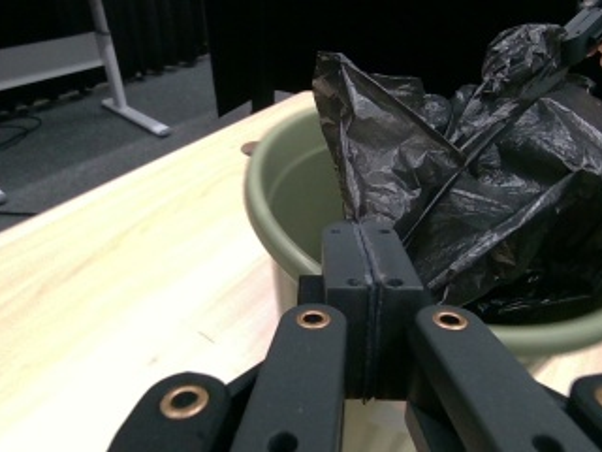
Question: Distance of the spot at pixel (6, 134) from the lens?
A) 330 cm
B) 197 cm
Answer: B) 197 cm

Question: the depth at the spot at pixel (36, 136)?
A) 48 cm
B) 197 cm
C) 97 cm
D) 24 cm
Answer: B) 197 cm

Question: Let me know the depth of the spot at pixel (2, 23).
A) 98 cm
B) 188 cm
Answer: B) 188 cm

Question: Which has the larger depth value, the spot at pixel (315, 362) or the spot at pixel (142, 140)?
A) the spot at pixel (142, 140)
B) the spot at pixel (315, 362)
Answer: A) the spot at pixel (142, 140)

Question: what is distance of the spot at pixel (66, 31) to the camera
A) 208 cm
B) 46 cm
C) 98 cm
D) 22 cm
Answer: A) 208 cm

